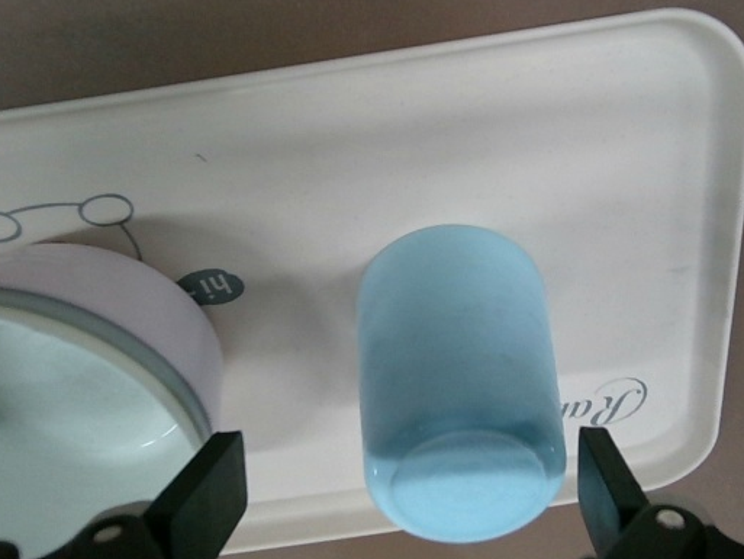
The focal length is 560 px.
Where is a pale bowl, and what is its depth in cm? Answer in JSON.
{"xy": [83, 381], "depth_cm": 21.1}
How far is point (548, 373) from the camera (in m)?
0.167
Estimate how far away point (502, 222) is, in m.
0.209
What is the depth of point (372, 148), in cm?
19.3
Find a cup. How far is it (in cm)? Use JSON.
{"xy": [460, 381], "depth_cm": 14.8}
